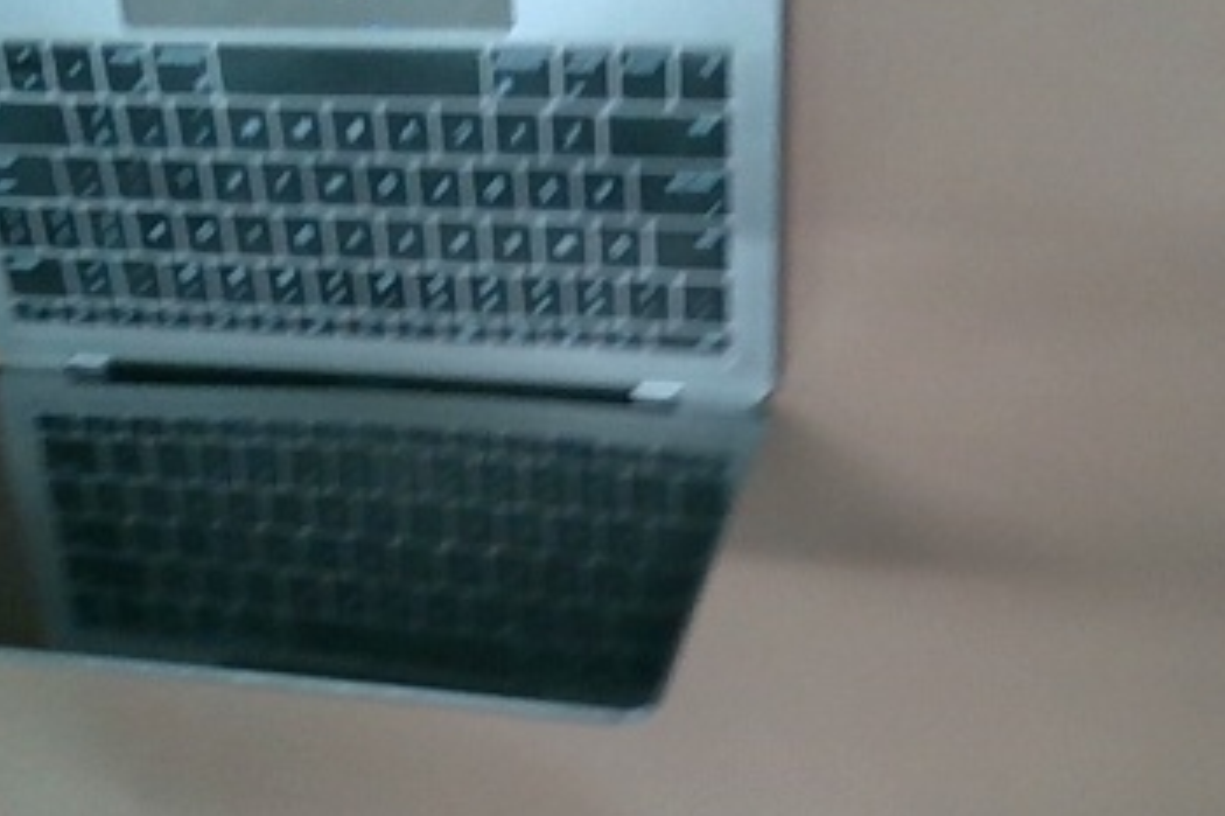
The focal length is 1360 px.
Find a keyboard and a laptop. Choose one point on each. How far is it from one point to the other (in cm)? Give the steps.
Keyboard: pixel (470, 197), depth ≈ 45.6 cm
Laptop: pixel (348, 43), depth ≈ 44.0 cm
Gap across the image ≈ 6.0 cm
Depth gap = 45.6 − 44.0 = 1.6 cm
Straight-line distance = √(gap across the image² + depth gap²) = √(6.0² + 1.6²) = 6.2 cm
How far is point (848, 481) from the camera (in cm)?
48.9
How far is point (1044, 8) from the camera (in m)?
0.410
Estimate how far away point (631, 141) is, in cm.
43.9
